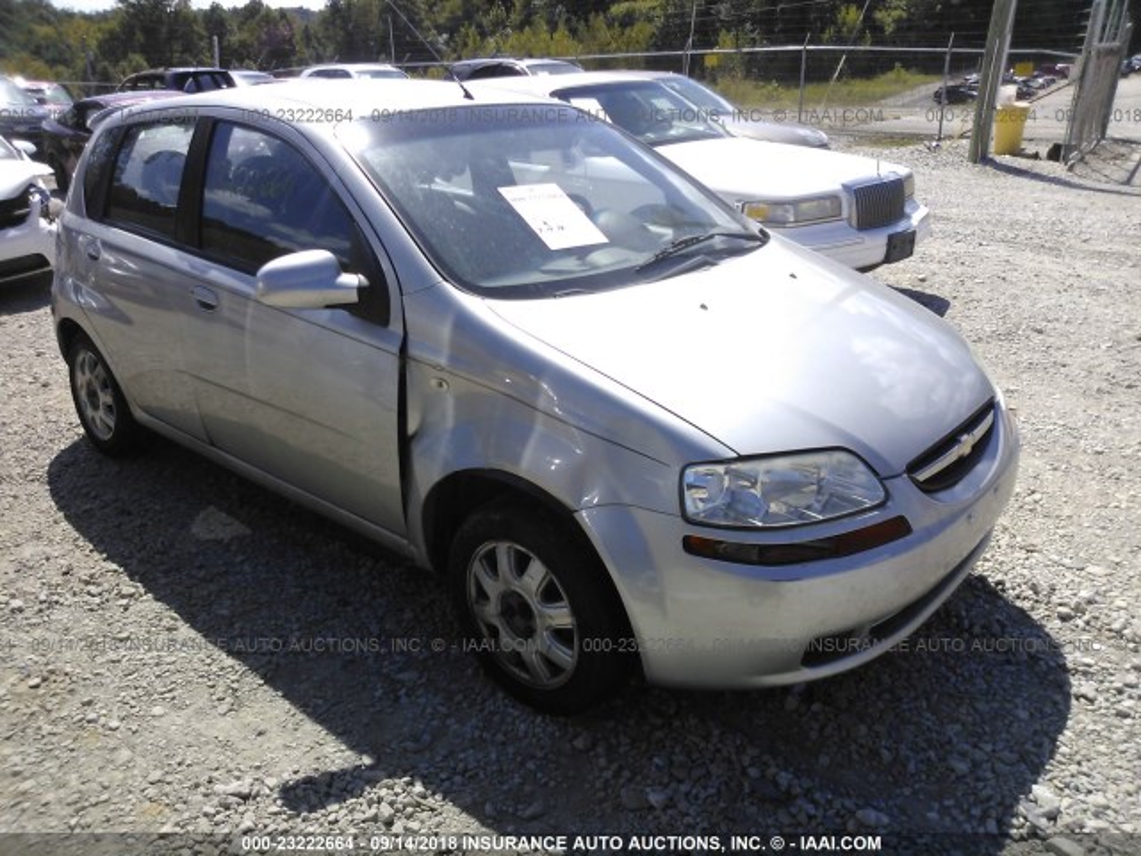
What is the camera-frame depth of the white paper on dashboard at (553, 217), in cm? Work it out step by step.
Opposite edges: (498, 188), (608, 242)
Actual span parallel to the image plane ≈ 41.4 cm
Span in the image = sqrt((608 - 498)^2 + (242 - 188)^2) = 123 px
Focal length ≈ 970 px
Distance = focal length * actual span / span in the image = 970 * 41.4 / 123 = 326.5 cm
